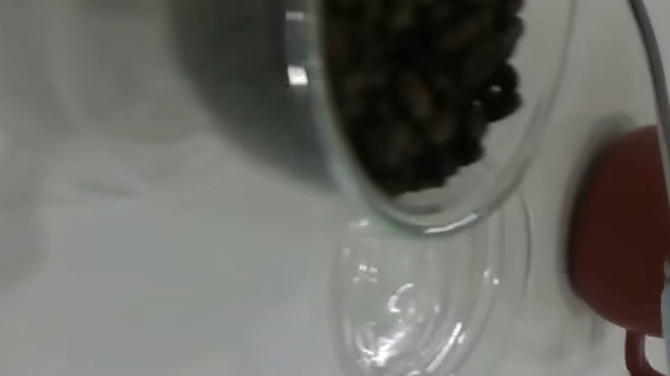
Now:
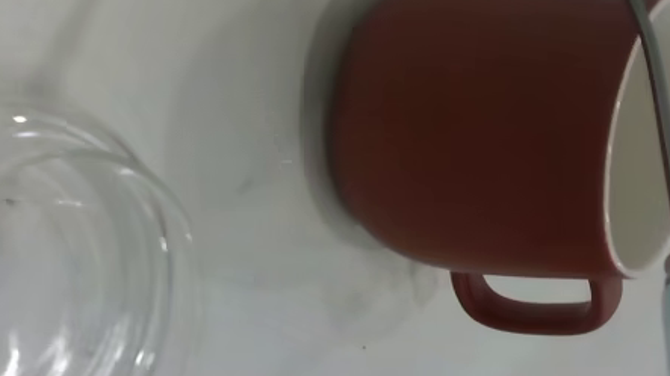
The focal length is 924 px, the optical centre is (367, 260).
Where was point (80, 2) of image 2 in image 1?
hidden
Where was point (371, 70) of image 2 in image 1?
[617, 182]
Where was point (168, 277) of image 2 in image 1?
[478, 290]
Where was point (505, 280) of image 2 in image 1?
out of view
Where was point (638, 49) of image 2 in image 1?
out of view
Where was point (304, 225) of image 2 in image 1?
[544, 285]
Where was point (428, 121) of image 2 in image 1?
[660, 218]
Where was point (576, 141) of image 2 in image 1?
out of view
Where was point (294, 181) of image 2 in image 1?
[545, 251]
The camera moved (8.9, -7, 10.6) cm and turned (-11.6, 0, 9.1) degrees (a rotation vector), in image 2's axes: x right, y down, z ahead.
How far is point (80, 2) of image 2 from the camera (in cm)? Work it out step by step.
In image 1: hidden, so can't triangulate
Depth ≈ 20.3 cm
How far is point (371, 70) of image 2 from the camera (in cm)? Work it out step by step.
In image 1: (617, 182)
Lens distortion: small
Without the rotation = (617, 182) rotated by (11.6, 0, -9.1) degrees = (596, -53)
Parallax in x = 596 − 371 = 225 px
Pixels from centre = 596 − 367 = 229 px
Depth = (focal length × move right − pixels from centre × move ahead) / parallax = (924 × 8.9 − 229 × 10.6) / 225 = (8223.6 − 2427.4) / 225 = 5796.2 / 225 = 25.8 cm
